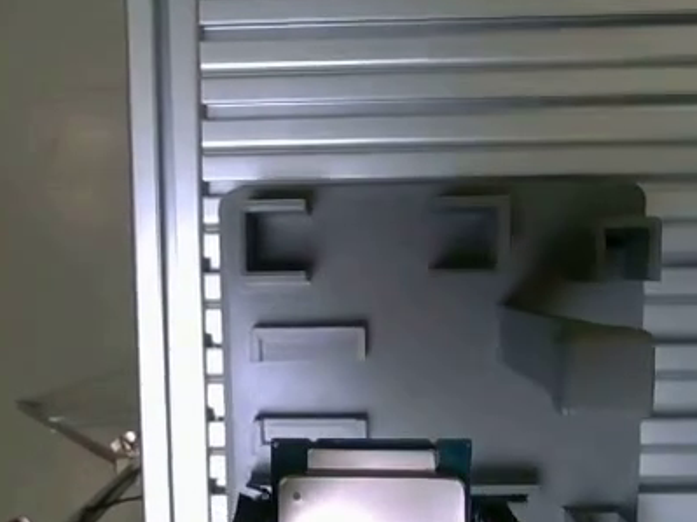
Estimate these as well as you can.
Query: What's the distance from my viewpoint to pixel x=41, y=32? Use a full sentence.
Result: The camera is separated from pixel x=41, y=32 by 1160 mm.
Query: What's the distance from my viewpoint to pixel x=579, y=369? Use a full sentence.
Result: The camera is separated from pixel x=579, y=369 by 216 mm.
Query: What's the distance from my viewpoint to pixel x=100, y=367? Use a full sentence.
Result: The camera is separated from pixel x=100, y=367 by 1139 mm.
